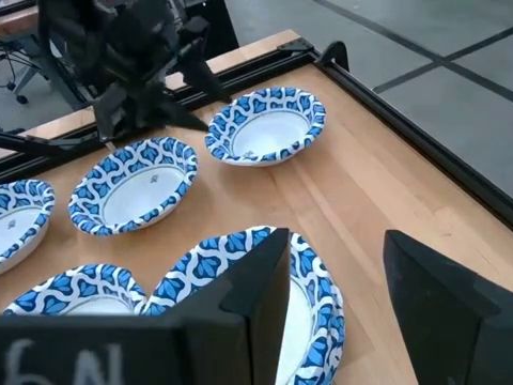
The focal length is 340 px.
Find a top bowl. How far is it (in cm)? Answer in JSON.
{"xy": [133, 187], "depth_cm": 53.9}
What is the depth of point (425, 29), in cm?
269.8
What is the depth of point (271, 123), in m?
0.589
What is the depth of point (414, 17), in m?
2.872
